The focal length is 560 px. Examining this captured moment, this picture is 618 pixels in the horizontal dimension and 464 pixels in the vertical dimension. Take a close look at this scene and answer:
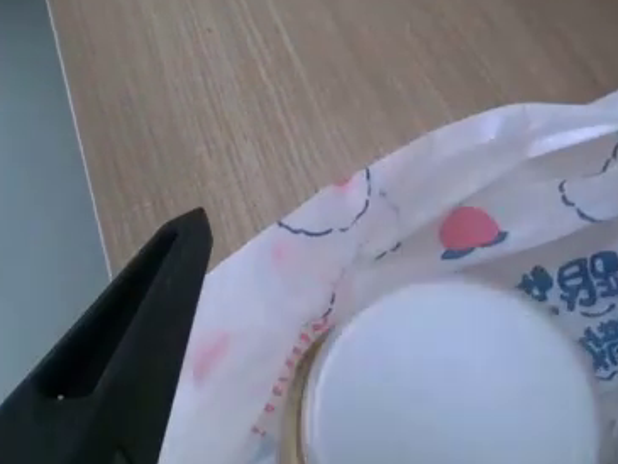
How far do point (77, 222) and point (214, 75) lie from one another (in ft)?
2.86

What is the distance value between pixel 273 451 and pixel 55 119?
3.874ft

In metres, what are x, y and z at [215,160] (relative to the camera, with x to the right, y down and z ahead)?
(-0.049, -0.038, 0.307)

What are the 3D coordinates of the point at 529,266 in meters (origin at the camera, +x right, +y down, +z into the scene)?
(0.098, 0.015, 0.235)

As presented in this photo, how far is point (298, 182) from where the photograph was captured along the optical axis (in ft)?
0.96

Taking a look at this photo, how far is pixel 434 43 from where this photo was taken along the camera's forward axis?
32.1 cm

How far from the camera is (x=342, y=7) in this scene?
345mm

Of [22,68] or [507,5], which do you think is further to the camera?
[22,68]

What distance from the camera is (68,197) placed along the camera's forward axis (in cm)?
114.5

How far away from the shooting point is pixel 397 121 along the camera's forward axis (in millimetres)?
300

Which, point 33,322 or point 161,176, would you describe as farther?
point 33,322

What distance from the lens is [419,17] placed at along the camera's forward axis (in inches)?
13.07

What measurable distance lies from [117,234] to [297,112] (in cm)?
11.4

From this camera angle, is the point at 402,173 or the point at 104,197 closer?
the point at 402,173

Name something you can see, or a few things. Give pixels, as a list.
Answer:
- white-capped bottle (452, 415)

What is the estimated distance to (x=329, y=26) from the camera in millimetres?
339

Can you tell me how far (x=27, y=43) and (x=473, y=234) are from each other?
1.39 meters

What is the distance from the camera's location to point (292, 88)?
32.1 centimetres
